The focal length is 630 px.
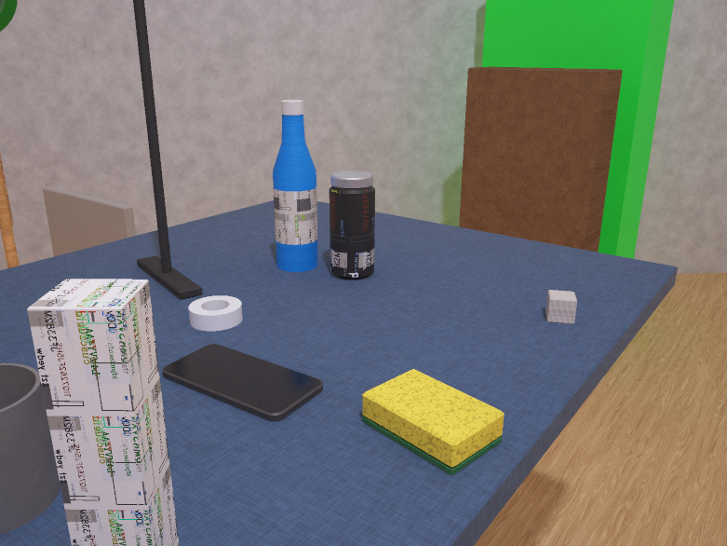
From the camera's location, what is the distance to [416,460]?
48.0 centimetres

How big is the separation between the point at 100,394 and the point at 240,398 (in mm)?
256

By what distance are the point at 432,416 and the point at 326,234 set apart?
61.5 centimetres

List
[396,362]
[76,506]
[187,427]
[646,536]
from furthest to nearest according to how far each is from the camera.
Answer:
[646,536], [396,362], [187,427], [76,506]

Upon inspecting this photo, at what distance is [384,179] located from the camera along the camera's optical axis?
292.3 centimetres

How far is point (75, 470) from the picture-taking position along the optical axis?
31.3cm

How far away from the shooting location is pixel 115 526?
1.066 ft

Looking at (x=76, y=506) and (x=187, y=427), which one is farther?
(x=187, y=427)

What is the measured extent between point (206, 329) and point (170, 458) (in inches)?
9.15

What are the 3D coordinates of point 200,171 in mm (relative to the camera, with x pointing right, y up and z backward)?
(-740, 459, -2847)

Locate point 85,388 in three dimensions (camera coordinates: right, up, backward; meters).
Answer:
(-0.132, -0.055, -0.298)

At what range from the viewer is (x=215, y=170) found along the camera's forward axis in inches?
112.18

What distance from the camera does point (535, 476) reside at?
5.497ft

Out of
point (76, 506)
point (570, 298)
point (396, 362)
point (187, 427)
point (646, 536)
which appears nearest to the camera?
point (76, 506)

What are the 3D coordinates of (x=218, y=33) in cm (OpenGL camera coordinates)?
(-61.7, 101.8, -265.8)

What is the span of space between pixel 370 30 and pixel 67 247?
151.8 centimetres

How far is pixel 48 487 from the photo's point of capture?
0.43 meters

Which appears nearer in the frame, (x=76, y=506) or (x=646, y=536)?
(x=76, y=506)

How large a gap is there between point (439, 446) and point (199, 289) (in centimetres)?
43.6

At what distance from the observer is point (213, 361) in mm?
612

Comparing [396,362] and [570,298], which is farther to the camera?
[570,298]

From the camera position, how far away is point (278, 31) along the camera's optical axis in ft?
8.77

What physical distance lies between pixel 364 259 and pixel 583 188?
1.32 metres
